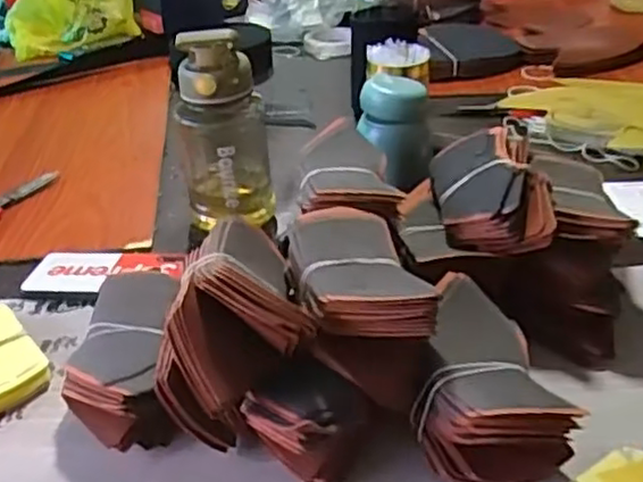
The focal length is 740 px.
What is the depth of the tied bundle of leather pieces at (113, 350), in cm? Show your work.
Edge pixels: (121, 272), (118, 450)
Actual span ≈ 13.5 cm
Span in pixels = √((121 − 118)² + (450 − 272)²) = 178 px
Distance from the camera = focal length × actual span ÷ span in pixels = 740 × 13.5 ÷ 178 = 56.1 cm
